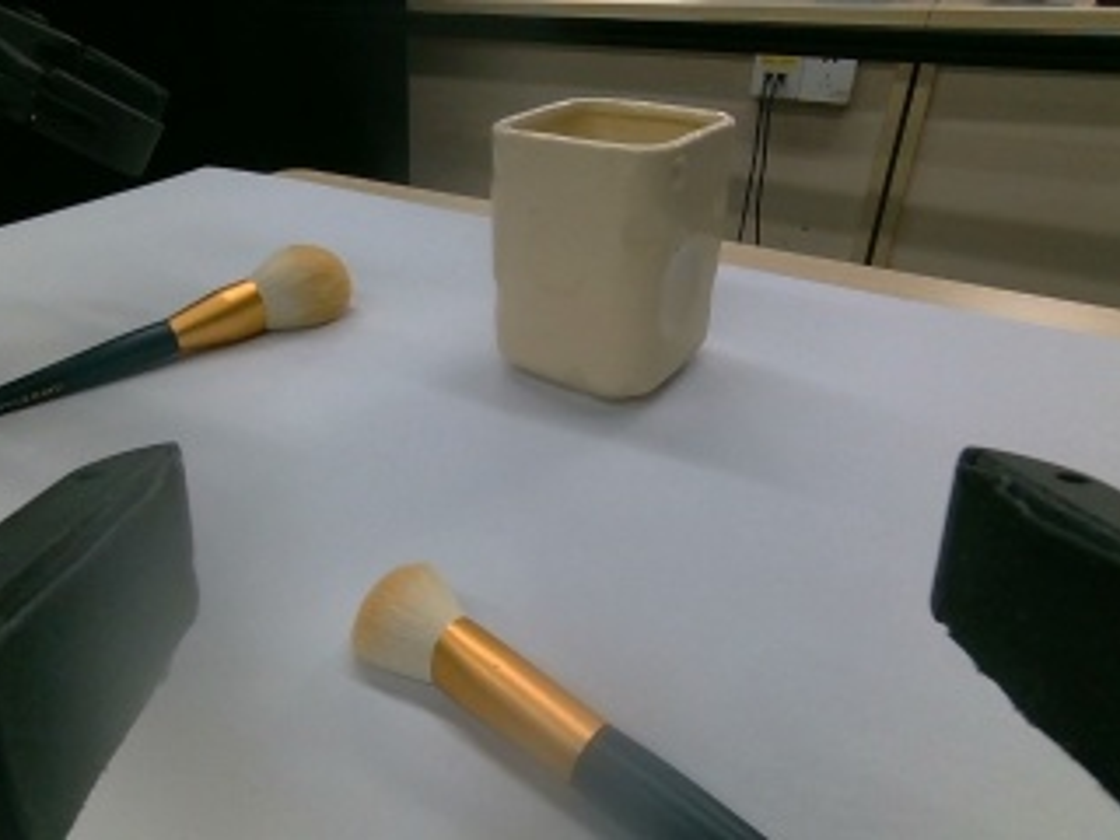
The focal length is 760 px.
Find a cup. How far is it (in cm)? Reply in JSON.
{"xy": [610, 246], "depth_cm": 28.7}
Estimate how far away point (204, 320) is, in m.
0.37
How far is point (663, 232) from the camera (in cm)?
28.6
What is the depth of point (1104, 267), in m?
1.25
